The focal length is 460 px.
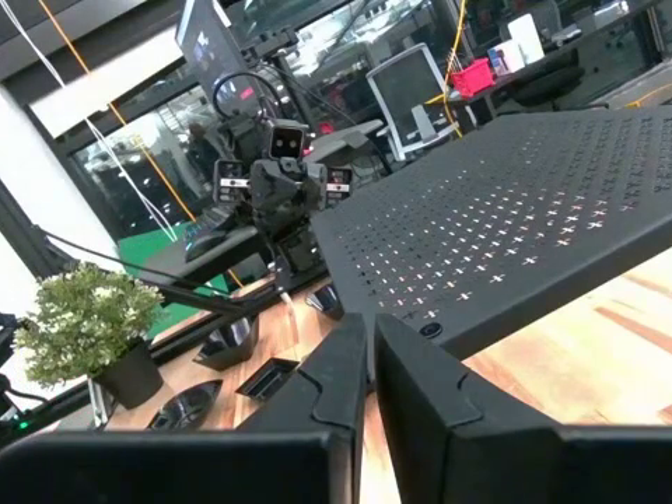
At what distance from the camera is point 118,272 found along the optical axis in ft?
2.14

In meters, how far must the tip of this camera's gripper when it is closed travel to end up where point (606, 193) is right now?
0.17

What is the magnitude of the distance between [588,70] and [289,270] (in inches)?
147.87

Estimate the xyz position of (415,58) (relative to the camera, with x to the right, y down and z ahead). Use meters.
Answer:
(0.562, -1.379, 3.225)

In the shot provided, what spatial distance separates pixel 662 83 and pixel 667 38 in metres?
0.64

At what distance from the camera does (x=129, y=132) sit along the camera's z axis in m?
3.52

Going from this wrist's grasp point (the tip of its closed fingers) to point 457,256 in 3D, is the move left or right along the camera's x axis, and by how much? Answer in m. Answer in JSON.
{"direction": "right", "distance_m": 0.052}

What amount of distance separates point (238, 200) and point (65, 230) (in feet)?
10.67

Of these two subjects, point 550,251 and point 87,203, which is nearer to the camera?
point 550,251

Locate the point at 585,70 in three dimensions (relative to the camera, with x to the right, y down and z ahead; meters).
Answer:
(1.962, -1.424, 3.559)

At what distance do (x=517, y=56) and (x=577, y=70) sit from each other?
1268 millimetres

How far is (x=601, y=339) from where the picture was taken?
1.157 feet

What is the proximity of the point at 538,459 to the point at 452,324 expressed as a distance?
145 millimetres

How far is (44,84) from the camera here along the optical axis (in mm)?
3259

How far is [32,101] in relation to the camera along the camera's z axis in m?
3.28

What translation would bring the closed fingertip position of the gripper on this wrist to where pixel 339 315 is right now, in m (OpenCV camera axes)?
(-0.005, 0.063, 0.472)

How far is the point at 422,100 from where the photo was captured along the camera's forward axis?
332.3 cm

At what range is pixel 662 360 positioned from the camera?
309 millimetres

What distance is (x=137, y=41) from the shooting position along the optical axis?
3.31m

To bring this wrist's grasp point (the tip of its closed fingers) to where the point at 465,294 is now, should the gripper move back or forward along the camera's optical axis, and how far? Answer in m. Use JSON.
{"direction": "forward", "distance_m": 0.086}

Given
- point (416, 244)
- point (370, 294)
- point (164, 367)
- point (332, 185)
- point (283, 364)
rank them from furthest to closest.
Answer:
point (164, 367), point (332, 185), point (283, 364), point (416, 244), point (370, 294)

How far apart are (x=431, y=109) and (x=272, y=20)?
4.458 ft

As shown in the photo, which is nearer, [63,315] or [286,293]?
[63,315]

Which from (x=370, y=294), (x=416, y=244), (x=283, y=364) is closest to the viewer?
(x=370, y=294)

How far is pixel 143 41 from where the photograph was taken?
130.70 inches

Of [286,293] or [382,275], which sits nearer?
[382,275]

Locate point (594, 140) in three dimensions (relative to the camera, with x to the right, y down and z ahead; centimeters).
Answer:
(16.1, -6.9, 28.3)
